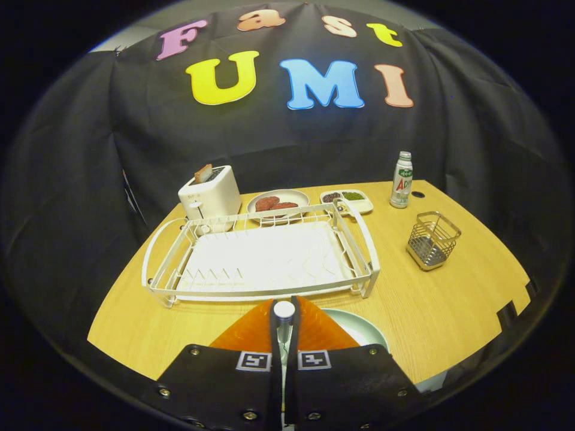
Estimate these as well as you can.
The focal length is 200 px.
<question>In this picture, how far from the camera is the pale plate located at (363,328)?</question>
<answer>21.5 cm</answer>
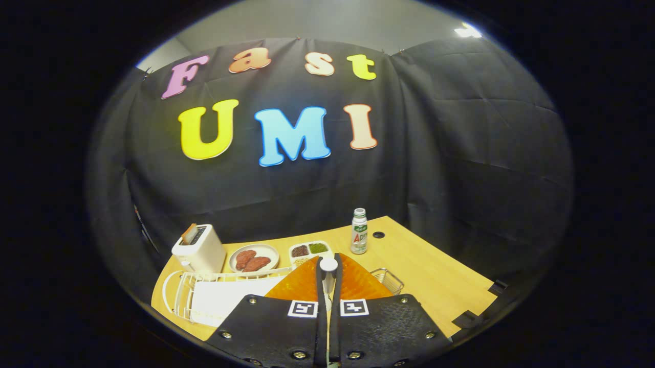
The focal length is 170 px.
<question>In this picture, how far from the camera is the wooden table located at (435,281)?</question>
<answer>34.1 cm</answer>
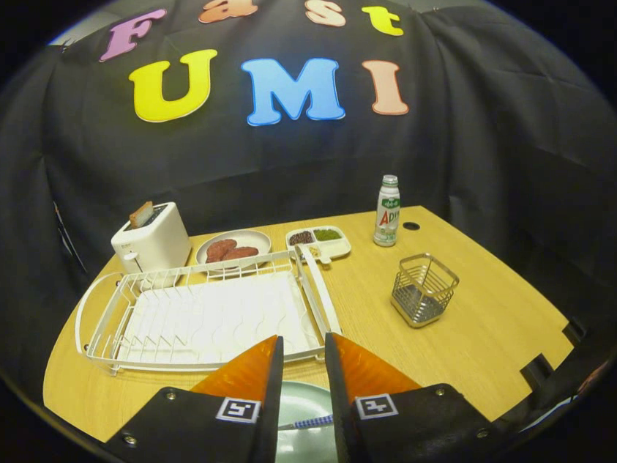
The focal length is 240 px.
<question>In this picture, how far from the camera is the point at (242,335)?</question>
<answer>34.8 cm</answer>
